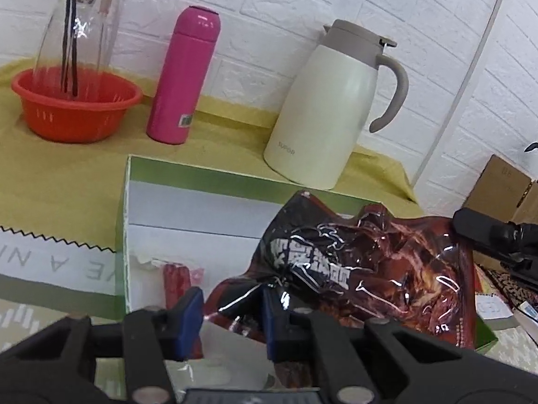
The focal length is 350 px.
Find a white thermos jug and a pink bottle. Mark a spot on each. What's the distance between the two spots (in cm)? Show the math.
White thermos jug: pixel (332, 108), depth ≈ 48.4 cm
Pink bottle: pixel (183, 76), depth ≈ 44.5 cm
Gap across the image ≈ 21.3 cm
Depth gap = 48.4 - 44.5 = 3.9 cm
Distance = √(gap across the image² + depth gap²) = √(21.3² + 3.9²) = 21.7 cm
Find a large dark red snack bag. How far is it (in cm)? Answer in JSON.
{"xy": [365, 267], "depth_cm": 15.8}
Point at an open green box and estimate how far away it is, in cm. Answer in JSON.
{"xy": [197, 178], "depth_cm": 29.6}
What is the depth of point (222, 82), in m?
0.55
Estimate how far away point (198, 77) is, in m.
0.46
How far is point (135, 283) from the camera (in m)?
0.24
